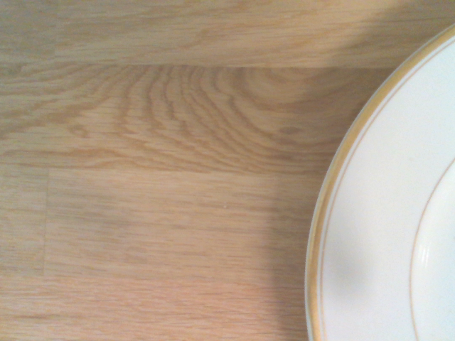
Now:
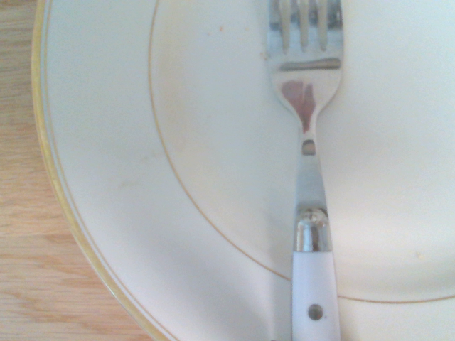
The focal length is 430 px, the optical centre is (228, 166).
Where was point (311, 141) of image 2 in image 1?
out of view
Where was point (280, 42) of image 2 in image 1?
out of view
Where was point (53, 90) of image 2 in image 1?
[329, 280]
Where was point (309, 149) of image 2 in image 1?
out of view
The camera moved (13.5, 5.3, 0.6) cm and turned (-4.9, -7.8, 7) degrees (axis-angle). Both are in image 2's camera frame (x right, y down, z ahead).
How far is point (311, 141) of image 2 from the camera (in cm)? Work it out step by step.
Match in image 1: out of view, so can't triangulate
Depth ≈ 16.4 cm
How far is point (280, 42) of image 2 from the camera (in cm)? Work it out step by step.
Match in image 1: out of view, so can't triangulate
Depth ≈ 16.0 cm
